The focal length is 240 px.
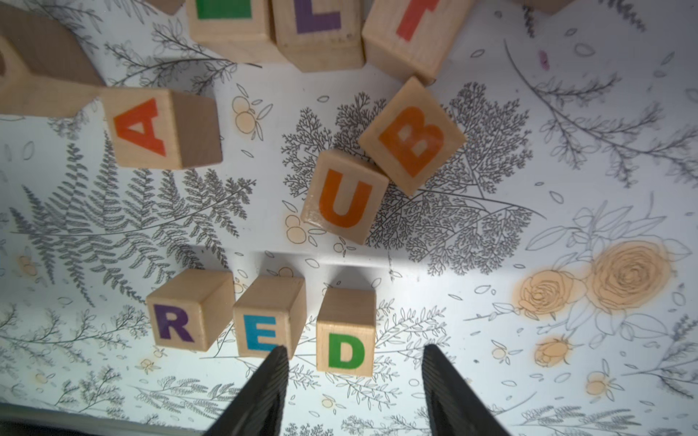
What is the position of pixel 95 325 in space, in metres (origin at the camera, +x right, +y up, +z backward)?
(-0.178, -0.068, -0.169)

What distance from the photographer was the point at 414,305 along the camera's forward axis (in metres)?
0.144

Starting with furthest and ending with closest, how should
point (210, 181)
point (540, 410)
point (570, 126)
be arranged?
point (540, 410) → point (210, 181) → point (570, 126)

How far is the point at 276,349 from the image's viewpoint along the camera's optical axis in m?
0.090

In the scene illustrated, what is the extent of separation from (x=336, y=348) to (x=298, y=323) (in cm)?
2.6

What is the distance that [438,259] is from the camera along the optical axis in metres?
0.135

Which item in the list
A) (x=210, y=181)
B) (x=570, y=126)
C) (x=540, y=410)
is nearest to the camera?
(x=570, y=126)

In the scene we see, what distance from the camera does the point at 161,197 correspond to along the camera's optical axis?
0.453 ft

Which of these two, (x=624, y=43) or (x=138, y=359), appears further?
(x=138, y=359)

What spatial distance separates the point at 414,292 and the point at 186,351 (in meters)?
0.160

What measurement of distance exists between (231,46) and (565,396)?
0.830 feet

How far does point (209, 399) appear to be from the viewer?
0.180 metres

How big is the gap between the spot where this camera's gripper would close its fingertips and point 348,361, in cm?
3.4

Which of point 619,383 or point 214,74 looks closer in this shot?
point 214,74

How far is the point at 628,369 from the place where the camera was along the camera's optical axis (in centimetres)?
14.4

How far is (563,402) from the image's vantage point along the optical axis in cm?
15.5

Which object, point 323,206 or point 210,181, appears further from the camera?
point 210,181

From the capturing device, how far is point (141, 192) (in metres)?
0.138

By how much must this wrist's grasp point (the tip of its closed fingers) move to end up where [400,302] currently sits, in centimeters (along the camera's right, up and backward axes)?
(2.8, 0.5, -4.9)

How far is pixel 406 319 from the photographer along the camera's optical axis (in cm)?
14.8

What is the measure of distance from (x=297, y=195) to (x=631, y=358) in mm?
212

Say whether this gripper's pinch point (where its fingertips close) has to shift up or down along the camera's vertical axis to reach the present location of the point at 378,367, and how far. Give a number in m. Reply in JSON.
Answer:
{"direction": "down", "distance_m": 0.039}

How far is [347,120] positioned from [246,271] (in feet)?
0.328

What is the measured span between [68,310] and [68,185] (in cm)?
8.7

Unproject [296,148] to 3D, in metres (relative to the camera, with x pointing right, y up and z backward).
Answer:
(-0.029, 0.034, -0.125)

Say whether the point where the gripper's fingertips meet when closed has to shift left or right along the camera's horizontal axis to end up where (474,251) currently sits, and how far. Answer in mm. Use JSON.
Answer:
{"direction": "right", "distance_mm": 65}

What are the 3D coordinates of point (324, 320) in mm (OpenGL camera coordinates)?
(-14, -46, -120)
